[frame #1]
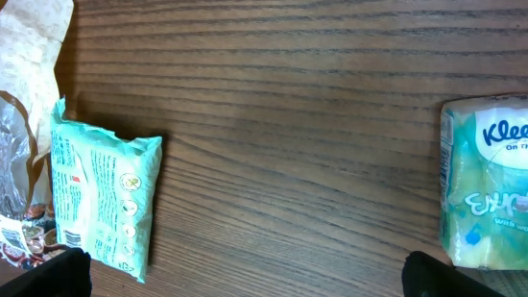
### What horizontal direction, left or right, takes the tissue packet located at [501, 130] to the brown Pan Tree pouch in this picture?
left

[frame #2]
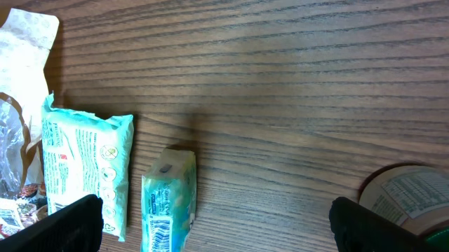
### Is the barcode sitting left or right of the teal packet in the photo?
right

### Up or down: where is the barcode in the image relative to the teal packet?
down

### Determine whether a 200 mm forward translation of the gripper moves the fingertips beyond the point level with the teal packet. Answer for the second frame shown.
yep

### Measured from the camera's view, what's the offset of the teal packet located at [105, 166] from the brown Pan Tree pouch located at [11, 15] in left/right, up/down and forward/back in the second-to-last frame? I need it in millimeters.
right by 59 mm, then down by 92 mm, then back by 2 mm

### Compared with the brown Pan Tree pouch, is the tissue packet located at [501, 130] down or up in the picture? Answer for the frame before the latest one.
down

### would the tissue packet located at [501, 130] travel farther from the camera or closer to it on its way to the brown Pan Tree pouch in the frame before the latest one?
farther

